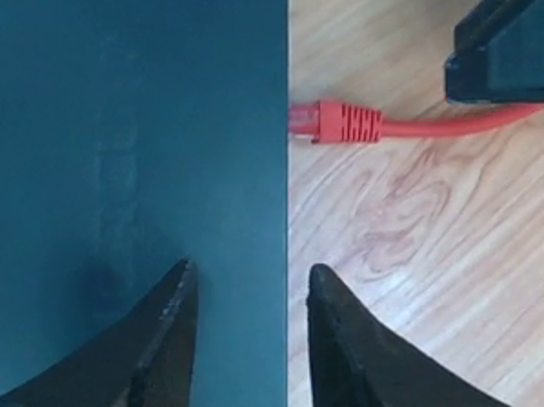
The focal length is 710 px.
Q: Determine whether point [515, 318] is positioned farther from the camera than point [228, 55]. Reply YES or NO.
A: YES
Q: Determine whether point [444, 39] is positioned farther from the camera than point [251, 253]. Reply YES or NO.
A: YES
Q: Determine whether point [455, 273] is positioned farther from the camera than point [275, 155]. Reply YES or NO.
A: YES
Q: How far apart, point to point, are point [455, 273] and point [251, 253]?
A: 3.2 in
Q: What's the spatial distance between point [337, 93] and point [444, 39]?
A: 1.8 in
Q: Depth to point [337, 93], please.
A: 9.5 in
